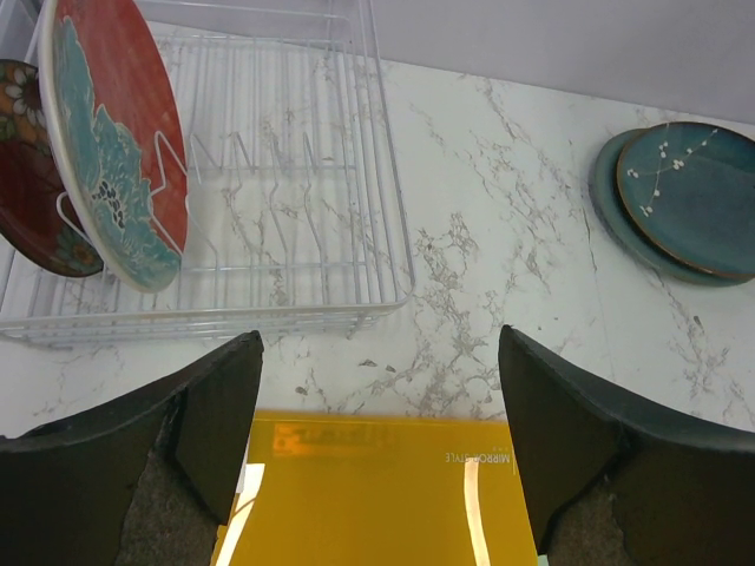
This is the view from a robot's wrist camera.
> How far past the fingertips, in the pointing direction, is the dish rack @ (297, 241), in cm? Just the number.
23.8
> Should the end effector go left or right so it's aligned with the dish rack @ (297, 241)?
left
